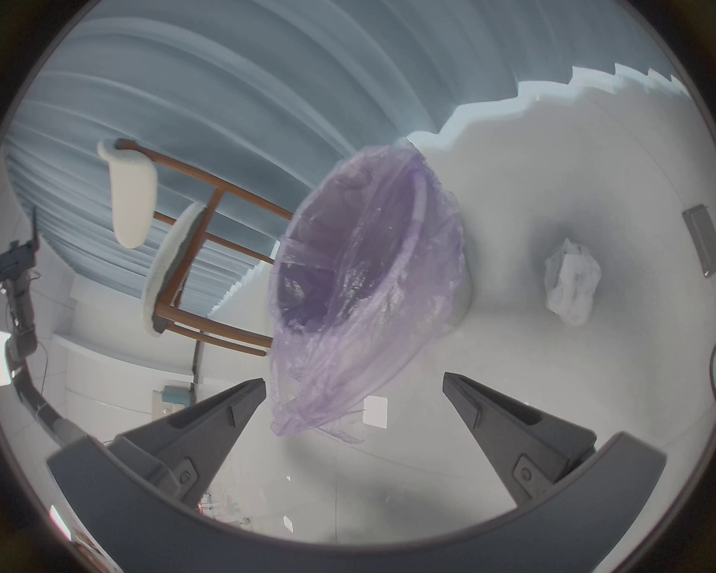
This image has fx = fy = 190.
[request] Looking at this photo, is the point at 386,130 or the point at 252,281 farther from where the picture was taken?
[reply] the point at 252,281
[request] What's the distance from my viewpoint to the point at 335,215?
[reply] approximately 27.9 cm
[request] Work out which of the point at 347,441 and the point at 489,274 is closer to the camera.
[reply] the point at 489,274
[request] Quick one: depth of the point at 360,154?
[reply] approximately 21.6 cm
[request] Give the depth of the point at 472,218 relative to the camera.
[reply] approximately 32.8 cm
